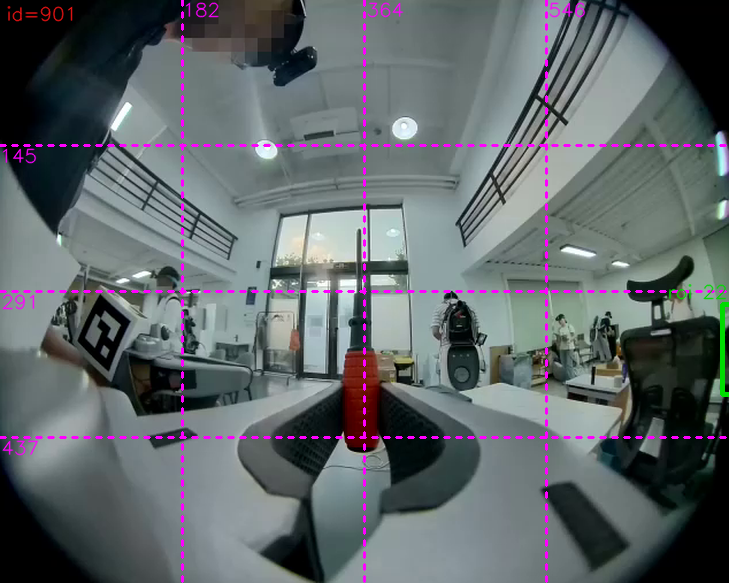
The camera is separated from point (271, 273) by 4.18 meters.
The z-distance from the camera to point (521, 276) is 3.30 meters.
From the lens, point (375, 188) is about 4.11 meters away.
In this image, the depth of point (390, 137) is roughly 3.29 meters.
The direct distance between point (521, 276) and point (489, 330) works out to 1.61 meters.
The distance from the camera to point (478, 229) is 2.98 meters.
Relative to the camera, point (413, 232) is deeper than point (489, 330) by 0.68 meters.
